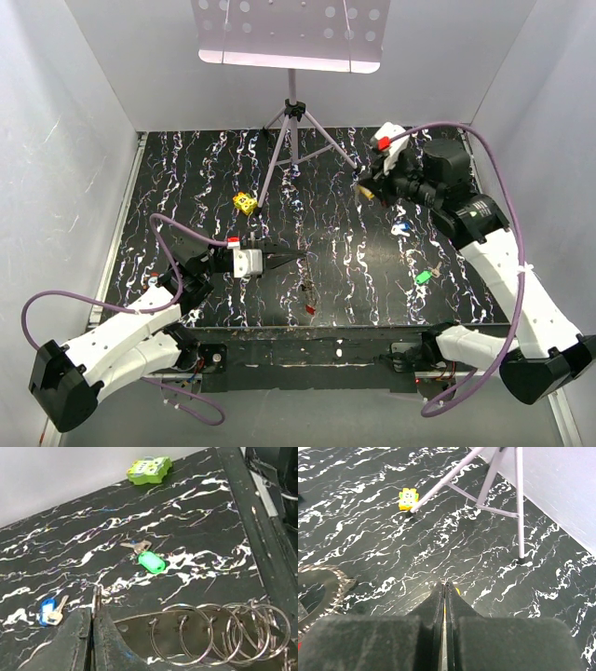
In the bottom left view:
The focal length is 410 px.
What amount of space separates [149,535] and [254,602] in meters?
0.202

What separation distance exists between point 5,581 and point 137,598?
10.36 inches

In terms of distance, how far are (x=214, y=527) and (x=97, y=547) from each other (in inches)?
7.29

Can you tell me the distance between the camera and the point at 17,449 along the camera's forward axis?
73.0 centimetres

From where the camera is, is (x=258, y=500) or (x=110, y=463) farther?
(x=110, y=463)

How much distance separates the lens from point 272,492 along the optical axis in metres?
0.589

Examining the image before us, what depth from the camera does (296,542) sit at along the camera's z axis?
507mm

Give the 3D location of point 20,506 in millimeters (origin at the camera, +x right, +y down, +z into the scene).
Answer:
(-261, -107, 815)

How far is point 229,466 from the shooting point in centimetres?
68.9

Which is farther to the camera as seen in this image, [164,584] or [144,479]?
[144,479]

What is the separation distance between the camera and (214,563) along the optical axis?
1.760 feet

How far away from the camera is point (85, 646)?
0.359 ft

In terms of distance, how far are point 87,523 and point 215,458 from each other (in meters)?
0.237

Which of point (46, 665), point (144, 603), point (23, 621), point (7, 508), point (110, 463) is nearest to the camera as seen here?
point (46, 665)

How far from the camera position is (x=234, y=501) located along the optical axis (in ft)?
1.988

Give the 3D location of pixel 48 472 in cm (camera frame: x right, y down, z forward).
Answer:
(-19.0, -16.3, 76.7)

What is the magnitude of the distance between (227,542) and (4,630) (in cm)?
34.2

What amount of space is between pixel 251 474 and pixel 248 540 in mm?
149

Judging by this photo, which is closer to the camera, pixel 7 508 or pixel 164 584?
pixel 164 584

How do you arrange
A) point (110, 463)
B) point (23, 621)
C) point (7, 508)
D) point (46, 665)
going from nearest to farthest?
point (46, 665) → point (23, 621) → point (110, 463) → point (7, 508)

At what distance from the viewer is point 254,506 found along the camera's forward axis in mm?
590

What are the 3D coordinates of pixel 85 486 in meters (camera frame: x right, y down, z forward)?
(-0.122, -0.138, 0.781)

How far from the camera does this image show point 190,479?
681 mm
